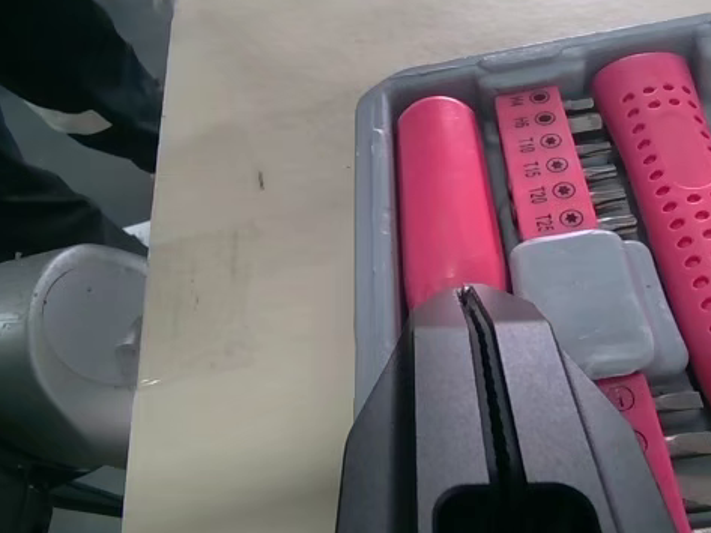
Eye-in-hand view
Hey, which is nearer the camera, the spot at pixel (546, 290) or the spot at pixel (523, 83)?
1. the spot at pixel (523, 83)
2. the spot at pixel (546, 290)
2.
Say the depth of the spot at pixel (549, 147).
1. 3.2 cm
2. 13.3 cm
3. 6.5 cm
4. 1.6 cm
2.
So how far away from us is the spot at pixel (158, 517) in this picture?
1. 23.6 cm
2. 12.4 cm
2.
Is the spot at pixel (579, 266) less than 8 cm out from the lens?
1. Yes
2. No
2.
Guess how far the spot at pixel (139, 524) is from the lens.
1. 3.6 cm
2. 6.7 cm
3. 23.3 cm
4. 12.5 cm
4.
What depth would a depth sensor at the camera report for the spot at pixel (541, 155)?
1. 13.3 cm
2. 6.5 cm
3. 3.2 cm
1.
